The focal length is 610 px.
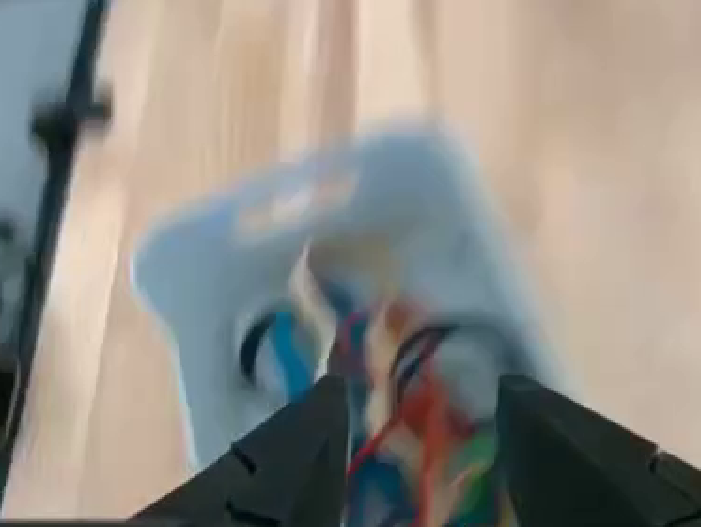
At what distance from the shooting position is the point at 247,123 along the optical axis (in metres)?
0.368

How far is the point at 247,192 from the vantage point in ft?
0.825

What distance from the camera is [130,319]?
1.093 feet

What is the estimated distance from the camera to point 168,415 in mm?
305

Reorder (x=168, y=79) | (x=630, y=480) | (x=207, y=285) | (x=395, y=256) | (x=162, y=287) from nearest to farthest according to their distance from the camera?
(x=630, y=480) < (x=162, y=287) < (x=207, y=285) < (x=395, y=256) < (x=168, y=79)

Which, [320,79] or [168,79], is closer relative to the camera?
[320,79]

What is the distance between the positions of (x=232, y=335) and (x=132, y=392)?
0.223ft

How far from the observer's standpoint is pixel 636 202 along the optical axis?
0.289 m

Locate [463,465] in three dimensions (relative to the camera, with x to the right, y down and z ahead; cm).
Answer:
(4.7, 8.4, 24.9)

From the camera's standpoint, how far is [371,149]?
244mm

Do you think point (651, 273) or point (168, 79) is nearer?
point (651, 273)

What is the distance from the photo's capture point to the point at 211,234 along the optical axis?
0.262 m

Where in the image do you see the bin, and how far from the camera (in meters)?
(320,234), 0.285 meters

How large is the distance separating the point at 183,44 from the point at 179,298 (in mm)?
218

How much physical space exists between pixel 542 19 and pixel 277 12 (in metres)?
0.166

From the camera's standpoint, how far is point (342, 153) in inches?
9.61

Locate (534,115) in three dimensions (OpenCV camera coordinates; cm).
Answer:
(9.7, -7.7, 32.1)

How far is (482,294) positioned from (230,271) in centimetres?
11.8
